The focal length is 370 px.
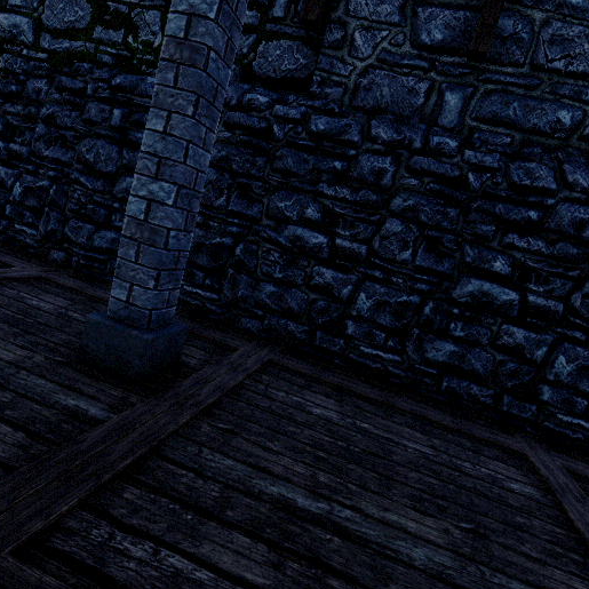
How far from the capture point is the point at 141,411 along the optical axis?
2371mm

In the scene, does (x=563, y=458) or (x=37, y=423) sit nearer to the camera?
(x=37, y=423)

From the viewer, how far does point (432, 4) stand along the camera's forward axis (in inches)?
167

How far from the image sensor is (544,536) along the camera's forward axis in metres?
2.20

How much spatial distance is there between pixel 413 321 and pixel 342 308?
33.0 inches

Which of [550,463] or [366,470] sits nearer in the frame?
[366,470]

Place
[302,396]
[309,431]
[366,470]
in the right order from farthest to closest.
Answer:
[302,396]
[309,431]
[366,470]

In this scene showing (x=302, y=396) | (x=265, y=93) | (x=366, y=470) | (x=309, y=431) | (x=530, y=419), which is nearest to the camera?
(x=366, y=470)

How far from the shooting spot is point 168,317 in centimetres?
299

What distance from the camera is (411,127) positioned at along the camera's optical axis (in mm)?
4331

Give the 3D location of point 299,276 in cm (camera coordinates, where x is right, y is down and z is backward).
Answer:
(7, -22, -444)

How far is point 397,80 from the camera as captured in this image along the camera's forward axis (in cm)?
443

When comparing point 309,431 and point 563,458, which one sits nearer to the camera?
point 309,431

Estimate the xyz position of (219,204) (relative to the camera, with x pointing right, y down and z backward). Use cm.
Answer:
(-94, -114, -471)

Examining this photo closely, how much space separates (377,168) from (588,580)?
390 cm

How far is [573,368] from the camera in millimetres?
3669

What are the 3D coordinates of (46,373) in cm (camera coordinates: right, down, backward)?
(-167, 54, -258)

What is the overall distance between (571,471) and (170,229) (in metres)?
4.04

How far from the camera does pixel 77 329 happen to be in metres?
3.42

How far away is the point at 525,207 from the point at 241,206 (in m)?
3.26

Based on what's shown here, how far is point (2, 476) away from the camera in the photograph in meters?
1.68

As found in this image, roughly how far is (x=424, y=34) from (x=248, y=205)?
9.52 ft

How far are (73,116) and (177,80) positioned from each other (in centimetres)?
393
